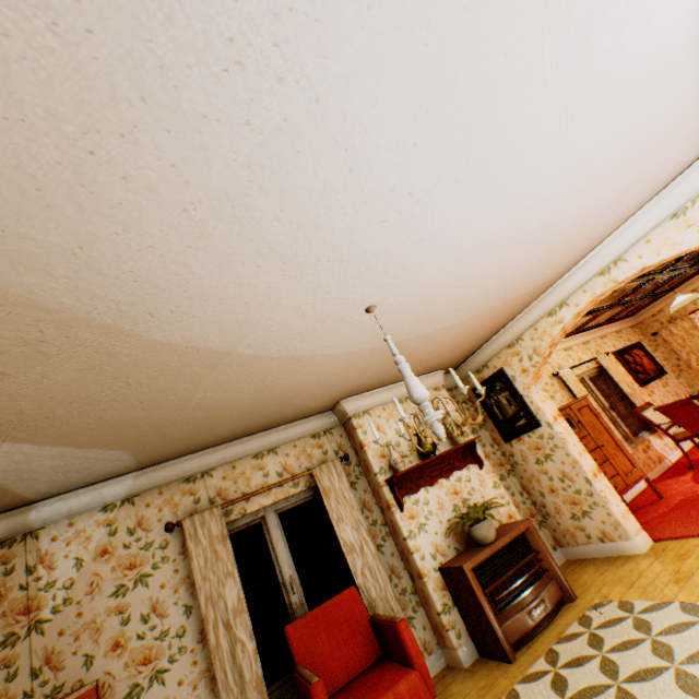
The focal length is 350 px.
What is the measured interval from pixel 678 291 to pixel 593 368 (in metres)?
3.32

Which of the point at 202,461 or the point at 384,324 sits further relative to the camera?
the point at 202,461

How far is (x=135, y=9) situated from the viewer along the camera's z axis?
0.95m

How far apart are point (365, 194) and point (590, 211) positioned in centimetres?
248

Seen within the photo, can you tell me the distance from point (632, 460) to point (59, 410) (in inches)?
297

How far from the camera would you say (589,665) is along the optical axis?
111 inches

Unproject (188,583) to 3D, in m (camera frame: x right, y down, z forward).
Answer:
(-1.65, 2.40, 3.58)

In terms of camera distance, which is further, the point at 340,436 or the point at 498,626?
the point at 340,436

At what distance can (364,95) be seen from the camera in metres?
1.41

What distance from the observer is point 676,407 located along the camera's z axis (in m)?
5.10

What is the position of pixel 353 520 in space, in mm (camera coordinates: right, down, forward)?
(47, 2111, 4316)

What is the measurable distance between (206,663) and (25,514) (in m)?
2.25

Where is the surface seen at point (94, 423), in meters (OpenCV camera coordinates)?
(-1.95, 0.56, 2.67)

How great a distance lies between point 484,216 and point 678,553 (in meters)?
4.39

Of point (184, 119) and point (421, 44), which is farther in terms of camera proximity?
point (421, 44)

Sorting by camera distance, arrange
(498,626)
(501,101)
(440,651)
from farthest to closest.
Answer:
(440,651), (498,626), (501,101)

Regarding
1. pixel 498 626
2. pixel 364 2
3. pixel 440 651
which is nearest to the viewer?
pixel 364 2

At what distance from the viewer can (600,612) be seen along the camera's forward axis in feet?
11.5

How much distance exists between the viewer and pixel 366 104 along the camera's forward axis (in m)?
1.44

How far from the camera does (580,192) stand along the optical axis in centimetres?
279

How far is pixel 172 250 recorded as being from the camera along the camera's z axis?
65.0 inches

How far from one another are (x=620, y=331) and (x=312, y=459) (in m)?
9.13

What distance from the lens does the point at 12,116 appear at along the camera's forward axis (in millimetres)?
1028
